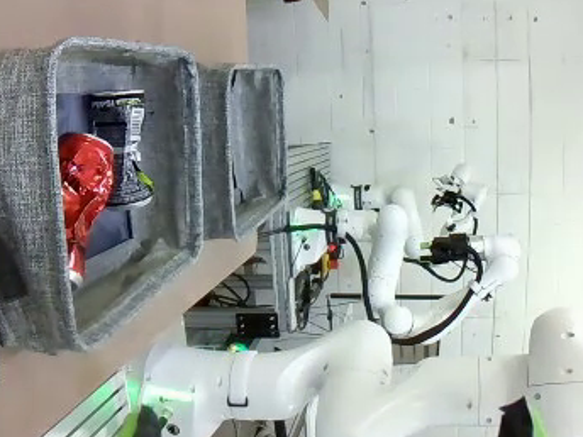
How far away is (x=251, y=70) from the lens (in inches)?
35.00

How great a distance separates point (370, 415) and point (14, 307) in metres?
0.56

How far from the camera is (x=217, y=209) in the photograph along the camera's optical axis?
74.1 cm

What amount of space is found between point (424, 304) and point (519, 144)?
4.459ft

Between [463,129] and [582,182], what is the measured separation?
2.373 ft

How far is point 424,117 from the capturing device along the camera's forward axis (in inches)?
127.05

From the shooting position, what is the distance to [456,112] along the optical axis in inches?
125.54

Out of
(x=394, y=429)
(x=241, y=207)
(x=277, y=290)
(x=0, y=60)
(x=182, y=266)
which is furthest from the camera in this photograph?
(x=277, y=290)

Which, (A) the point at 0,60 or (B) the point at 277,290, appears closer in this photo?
(A) the point at 0,60

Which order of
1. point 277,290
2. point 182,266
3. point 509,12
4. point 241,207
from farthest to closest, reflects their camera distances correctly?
point 509,12 > point 277,290 > point 241,207 > point 182,266

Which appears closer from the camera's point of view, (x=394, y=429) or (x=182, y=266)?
(x=182, y=266)

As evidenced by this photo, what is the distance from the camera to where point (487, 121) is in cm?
316.2

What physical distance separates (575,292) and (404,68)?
1574 mm

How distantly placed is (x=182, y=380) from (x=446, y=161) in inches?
101.31

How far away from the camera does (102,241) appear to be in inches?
22.80

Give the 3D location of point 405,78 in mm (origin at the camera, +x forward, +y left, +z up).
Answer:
(3216, -612, 757)

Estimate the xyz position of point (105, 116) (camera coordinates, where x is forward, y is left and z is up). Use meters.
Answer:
(0.555, 0.174, 0.098)

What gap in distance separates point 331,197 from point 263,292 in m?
0.42

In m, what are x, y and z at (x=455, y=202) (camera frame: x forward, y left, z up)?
(2.532, -0.689, 0.073)

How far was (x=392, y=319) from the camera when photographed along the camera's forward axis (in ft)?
6.22

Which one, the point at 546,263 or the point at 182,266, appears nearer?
the point at 182,266

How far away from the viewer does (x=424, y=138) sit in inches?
127.70

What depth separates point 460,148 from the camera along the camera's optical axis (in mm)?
3215
